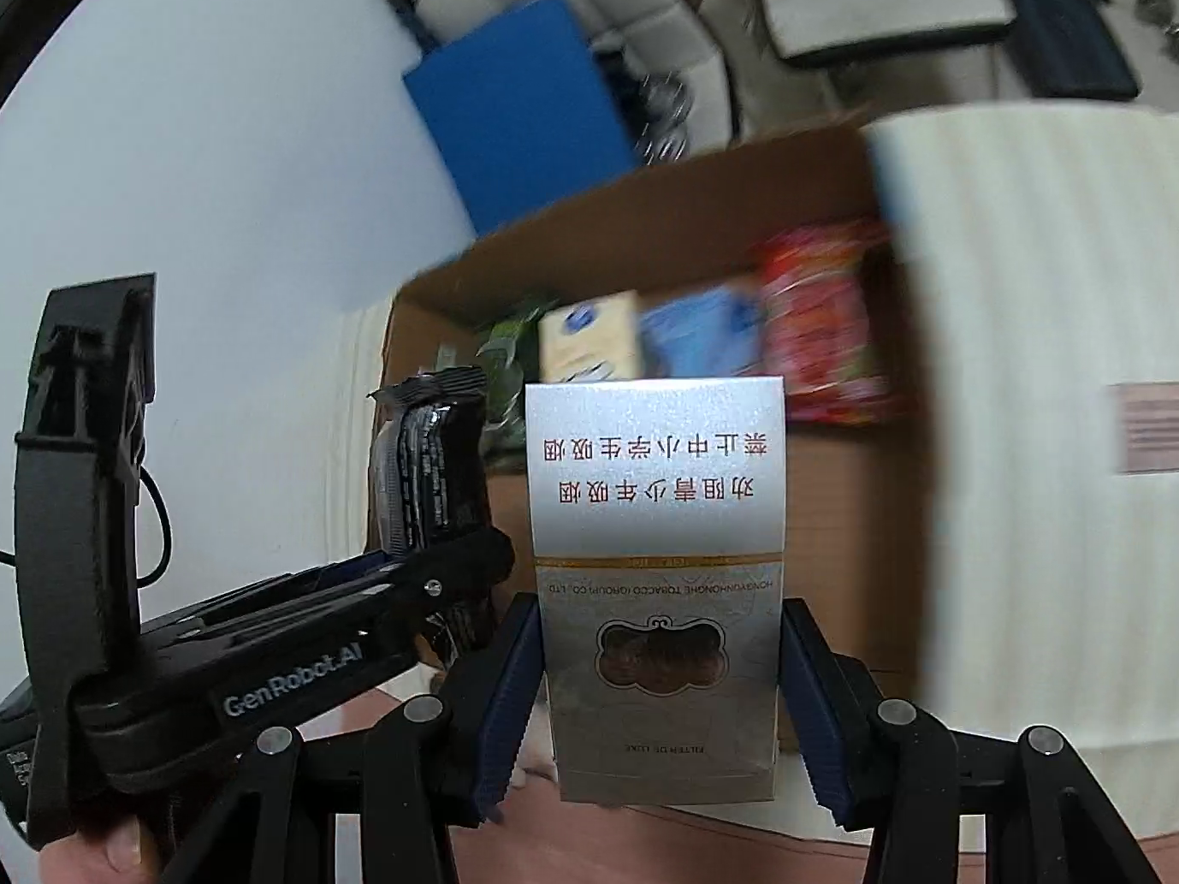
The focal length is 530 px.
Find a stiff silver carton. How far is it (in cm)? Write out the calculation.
Location: (659, 577)
Endpoints: (537, 596), (782, 589)
Span in pixels = sqrt((782 - 537)^2 + (596 - 589)^2) = 245 px
Real span ≈ 5.5 cm
Distance = focal length * real span / span in pixels = 530 * 5.5 / 245 = 11.9 cm
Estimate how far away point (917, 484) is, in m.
0.247
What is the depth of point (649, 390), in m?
0.112
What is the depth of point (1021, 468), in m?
0.228
